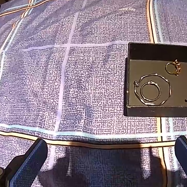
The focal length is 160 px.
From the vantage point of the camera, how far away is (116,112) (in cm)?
21.3

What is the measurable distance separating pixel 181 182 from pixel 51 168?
0.556 feet

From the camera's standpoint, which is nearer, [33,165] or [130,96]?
[33,165]

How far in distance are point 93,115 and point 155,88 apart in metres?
0.096

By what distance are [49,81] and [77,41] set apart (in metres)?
0.087

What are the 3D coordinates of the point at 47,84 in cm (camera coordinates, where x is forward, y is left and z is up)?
(24.4, 7.3, 1.4)

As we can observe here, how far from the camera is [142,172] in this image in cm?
17.3

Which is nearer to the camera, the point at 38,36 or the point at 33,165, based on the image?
the point at 33,165

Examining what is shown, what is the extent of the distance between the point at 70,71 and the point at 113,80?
0.069 meters

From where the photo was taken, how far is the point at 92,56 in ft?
0.832

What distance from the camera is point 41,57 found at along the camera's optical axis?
27.0cm

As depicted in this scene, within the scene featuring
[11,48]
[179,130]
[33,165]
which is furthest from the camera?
[11,48]

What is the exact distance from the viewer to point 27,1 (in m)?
0.357

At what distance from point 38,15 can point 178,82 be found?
323 millimetres

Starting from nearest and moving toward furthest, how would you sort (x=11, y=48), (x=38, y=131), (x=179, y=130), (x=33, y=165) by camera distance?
(x=33, y=165) < (x=179, y=130) < (x=38, y=131) < (x=11, y=48)

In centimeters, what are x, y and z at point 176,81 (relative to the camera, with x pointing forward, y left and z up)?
(21.5, -12.3, 1.9)

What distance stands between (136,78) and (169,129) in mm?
89

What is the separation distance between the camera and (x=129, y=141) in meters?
0.194

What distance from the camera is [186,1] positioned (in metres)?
0.267

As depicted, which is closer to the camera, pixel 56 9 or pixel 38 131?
pixel 38 131

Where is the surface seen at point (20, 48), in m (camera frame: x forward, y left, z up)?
(0.291, 0.152, 0.091)

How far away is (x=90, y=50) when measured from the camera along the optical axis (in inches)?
10.20

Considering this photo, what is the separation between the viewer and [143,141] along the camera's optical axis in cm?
19.1
